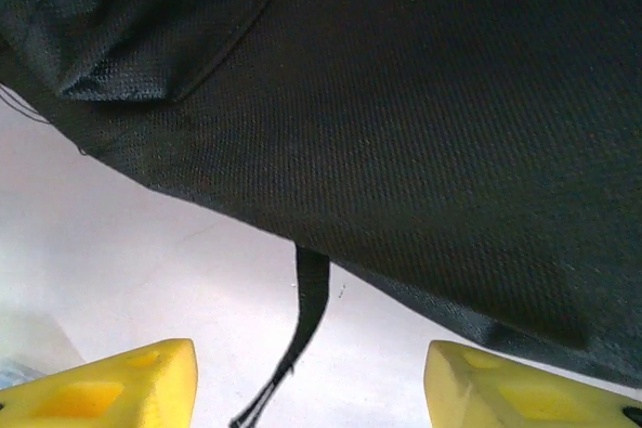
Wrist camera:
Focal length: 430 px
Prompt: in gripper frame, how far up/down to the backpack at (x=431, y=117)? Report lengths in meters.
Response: 0.042 m up

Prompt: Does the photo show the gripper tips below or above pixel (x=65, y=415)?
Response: above

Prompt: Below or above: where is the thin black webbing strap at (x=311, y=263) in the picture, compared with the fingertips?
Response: above

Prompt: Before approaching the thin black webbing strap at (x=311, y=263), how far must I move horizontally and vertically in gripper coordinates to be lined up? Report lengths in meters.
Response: 0.001 m to the right / 0.040 m down

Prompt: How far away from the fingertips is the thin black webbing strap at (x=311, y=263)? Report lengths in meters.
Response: 0.106 m

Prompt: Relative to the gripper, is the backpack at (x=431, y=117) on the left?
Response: no

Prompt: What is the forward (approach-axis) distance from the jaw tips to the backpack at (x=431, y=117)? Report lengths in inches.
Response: 1.9 in

